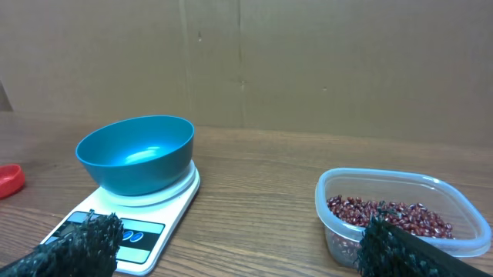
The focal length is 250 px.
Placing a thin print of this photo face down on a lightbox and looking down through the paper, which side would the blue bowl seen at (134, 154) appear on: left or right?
Right.

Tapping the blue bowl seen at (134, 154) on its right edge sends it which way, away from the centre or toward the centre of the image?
Away from the centre.

